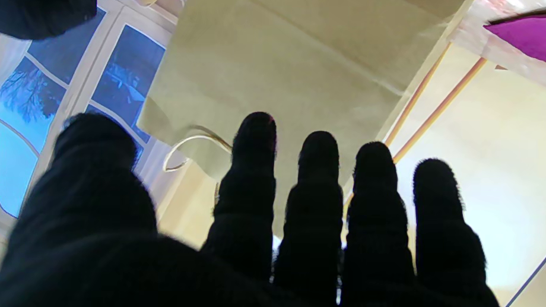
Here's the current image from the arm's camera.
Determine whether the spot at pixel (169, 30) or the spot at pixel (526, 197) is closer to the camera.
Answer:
the spot at pixel (526, 197)
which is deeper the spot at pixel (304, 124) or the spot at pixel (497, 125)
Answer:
the spot at pixel (497, 125)
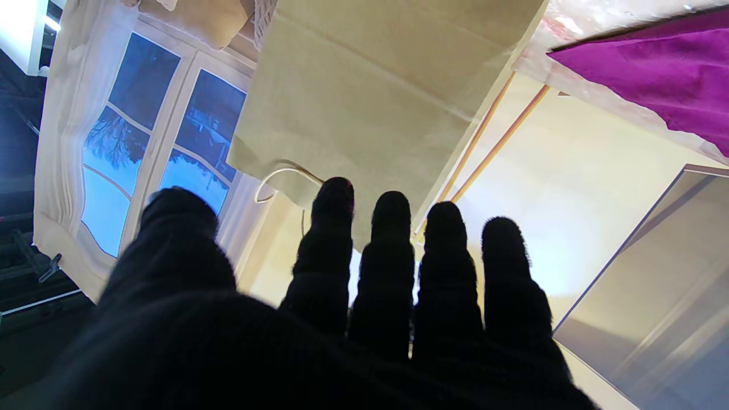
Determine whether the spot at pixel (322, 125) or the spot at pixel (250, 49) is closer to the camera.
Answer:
the spot at pixel (322, 125)
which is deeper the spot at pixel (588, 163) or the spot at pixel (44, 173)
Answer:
the spot at pixel (44, 173)
